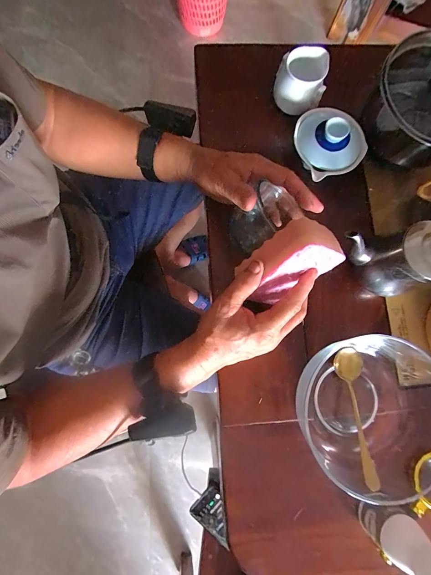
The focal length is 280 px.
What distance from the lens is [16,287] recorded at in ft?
0.961

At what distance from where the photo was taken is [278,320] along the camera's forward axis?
0.301 metres

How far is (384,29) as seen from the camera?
1010 mm

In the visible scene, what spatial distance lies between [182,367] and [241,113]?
1.441 ft

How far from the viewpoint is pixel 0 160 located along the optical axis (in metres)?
0.261

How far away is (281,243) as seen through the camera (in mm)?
301

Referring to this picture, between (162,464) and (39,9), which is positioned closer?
(162,464)

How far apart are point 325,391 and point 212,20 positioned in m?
1.429

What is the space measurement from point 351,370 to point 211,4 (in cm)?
140.2

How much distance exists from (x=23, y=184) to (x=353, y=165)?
0.414m

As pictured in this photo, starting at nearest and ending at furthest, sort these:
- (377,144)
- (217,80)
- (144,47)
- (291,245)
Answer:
1. (291,245)
2. (377,144)
3. (217,80)
4. (144,47)

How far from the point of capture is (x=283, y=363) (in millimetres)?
390

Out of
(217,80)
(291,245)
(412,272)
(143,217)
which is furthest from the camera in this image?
(143,217)

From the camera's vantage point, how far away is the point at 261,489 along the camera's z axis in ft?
1.191

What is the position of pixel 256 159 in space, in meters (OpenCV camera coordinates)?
(0.051, -0.157, 0.340)

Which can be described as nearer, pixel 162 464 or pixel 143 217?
pixel 143 217

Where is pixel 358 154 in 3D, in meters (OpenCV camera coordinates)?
(0.200, -0.186, 0.387)

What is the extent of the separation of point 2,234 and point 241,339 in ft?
0.881

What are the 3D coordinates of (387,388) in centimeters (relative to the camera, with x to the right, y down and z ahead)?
(23.7, 14.0, 38.4)

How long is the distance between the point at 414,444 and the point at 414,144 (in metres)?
0.407

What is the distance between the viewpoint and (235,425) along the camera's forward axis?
0.370m

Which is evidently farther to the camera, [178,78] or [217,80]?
[178,78]

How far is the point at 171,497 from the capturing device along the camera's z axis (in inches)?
37.43
